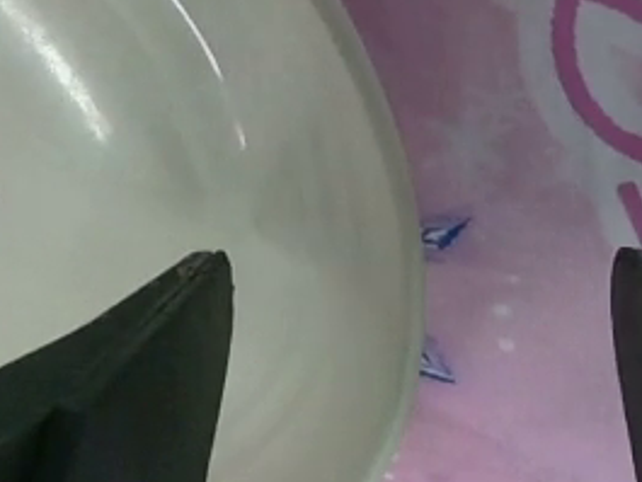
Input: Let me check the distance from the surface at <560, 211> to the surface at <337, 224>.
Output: 4 cm.
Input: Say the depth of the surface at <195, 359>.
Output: 13 cm.
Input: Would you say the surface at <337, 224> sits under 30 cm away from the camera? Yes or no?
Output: Yes.
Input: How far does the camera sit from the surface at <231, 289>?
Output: 16 cm.
